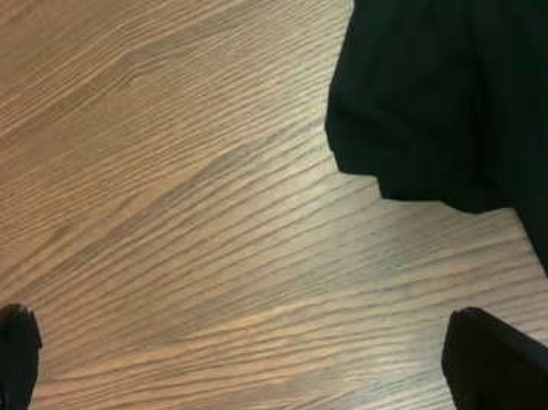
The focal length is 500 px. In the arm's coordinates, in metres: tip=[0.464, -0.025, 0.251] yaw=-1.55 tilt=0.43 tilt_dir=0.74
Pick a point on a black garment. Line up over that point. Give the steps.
Black garment: at (444, 89)
Going straight down, the gripper lands at: (350, 167)
Offset right in the picture: about 0.054 m
Offset up in the picture: about 0.052 m
Picture right, in the arm's axes = (cos(yaw), sin(yaw)) = (cos(-1.55), sin(-1.55)) = (0.021, -1.000)
Picture up, in the arm's axes = (-sin(yaw), cos(yaw)) = (1.000, 0.021)
Move = offset right * picture right + offset up * picture up = 0.054 * (0.021, -1.000) + 0.052 * (1.000, 0.021) = (0.053, -0.053) m
New position = tip + move = (0.464, -0.025) + (0.053, -0.053) = (0.517, -0.078) m
Length of the move = sqrt(0.053^2 + (-0.053)^2) = 0.075 m
Lined up before moving (within 0.02 m)? 0.075 >= 0.02, so no
